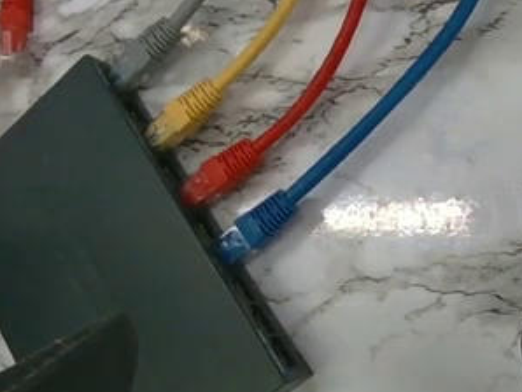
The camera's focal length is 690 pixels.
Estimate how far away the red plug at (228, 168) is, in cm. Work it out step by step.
Real size ≈ 3.4 cm
Endpoints: (186, 200), (256, 147)
Size in pixels = √((256 - 186)² + (200 - 147)²) = 88 px
Distance from the camera = focal length · real size / size in pixels = 690 · 3.4 / 88 = 26.7 cm
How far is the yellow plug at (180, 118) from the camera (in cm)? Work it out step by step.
Real size ≈ 3.5 cm
Endpoints: (153, 146), (215, 84)
Size in pixels = √((215 - 153)² + (146 - 84)²) = 88 px
Distance from the camera = focal length · real size / size in pixels = 690 · 3.5 / 88 = 27.4 cm
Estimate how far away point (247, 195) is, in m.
0.278
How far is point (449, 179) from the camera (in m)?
0.251
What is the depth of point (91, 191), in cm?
27.3
